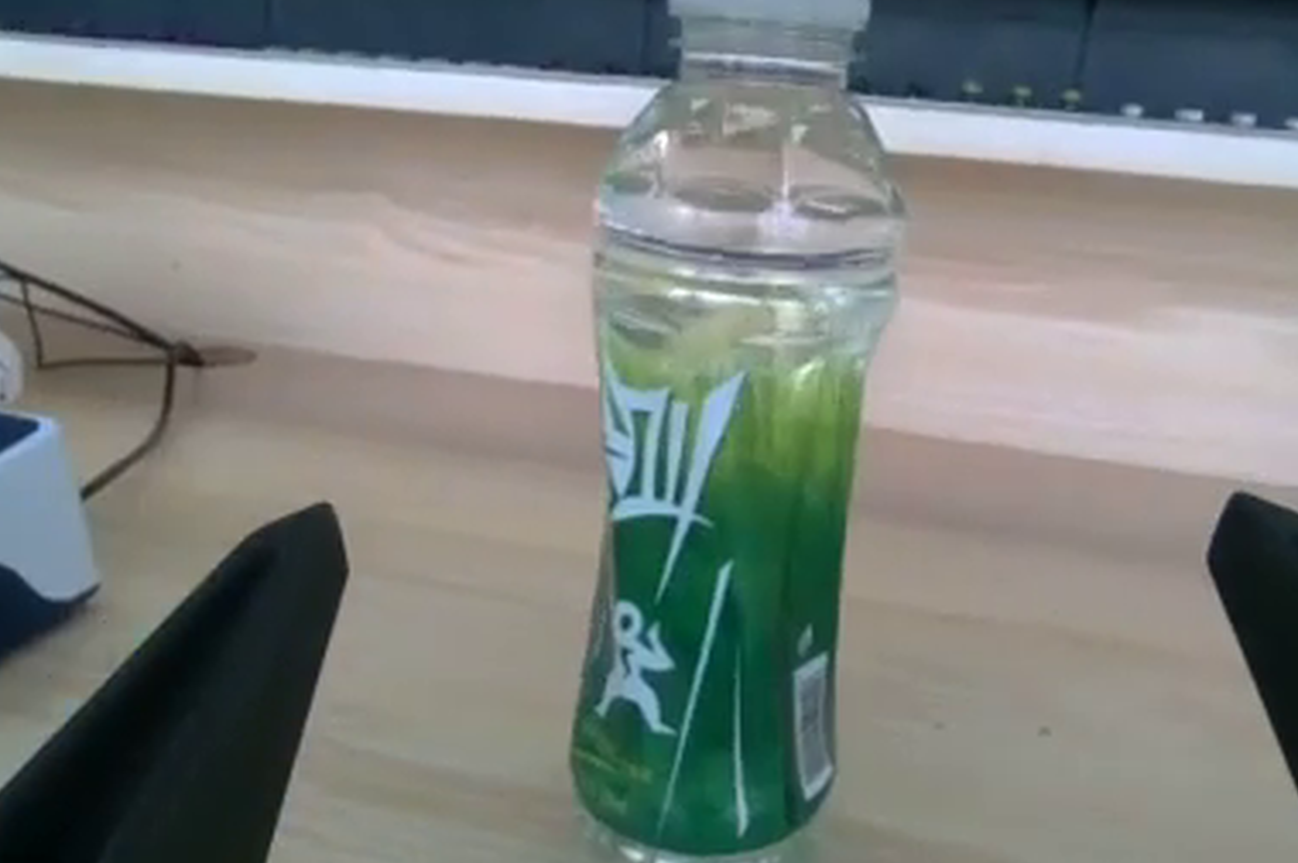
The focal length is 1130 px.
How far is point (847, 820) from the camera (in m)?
0.32
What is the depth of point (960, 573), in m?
0.46
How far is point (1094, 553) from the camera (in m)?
0.48
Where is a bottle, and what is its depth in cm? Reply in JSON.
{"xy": [751, 210], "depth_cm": 20.0}
